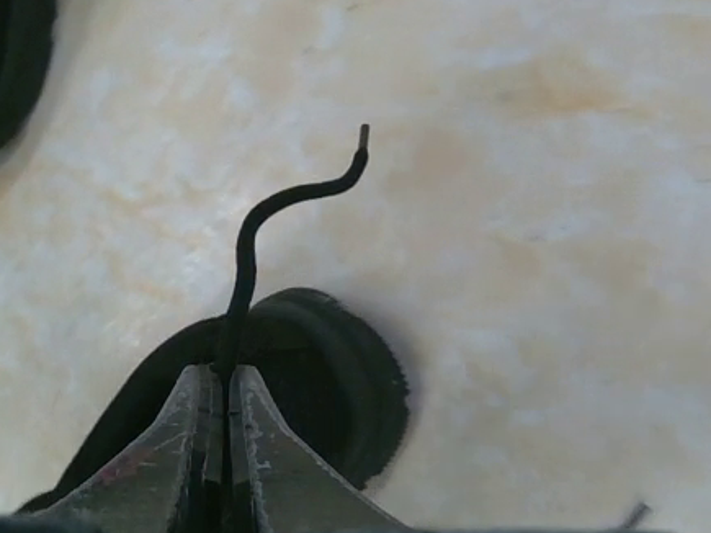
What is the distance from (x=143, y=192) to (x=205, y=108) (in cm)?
5.6

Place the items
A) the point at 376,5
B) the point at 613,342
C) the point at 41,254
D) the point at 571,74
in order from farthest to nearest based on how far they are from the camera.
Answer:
1. the point at 41,254
2. the point at 376,5
3. the point at 571,74
4. the point at 613,342

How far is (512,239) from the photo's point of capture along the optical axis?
1.064 feet

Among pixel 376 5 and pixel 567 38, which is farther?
pixel 376 5

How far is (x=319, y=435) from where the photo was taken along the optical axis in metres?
0.265

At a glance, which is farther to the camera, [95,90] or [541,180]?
[95,90]

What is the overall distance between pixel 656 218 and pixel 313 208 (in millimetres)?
148

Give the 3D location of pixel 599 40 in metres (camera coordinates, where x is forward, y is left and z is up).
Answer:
(0.330, -0.104, 0.099)

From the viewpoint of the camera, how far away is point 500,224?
326mm

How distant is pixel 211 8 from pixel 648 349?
27.2 centimetres

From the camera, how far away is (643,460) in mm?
298

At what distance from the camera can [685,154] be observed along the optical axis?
1.028 feet

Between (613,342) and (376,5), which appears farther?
(376,5)

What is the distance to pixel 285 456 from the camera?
9.4 centimetres

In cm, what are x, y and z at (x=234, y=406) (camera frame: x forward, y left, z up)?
(11.5, 2.0, -2.3)

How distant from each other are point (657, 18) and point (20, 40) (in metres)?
0.321

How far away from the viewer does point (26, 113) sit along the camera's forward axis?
400mm

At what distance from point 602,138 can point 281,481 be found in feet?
0.900

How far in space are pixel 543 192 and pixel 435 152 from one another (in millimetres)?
51

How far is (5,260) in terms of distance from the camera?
390 millimetres

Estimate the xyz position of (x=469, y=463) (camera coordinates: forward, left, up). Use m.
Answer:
(0.313, -0.048, -0.085)

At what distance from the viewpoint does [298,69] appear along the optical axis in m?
0.363

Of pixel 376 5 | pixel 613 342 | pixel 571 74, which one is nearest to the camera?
pixel 613 342
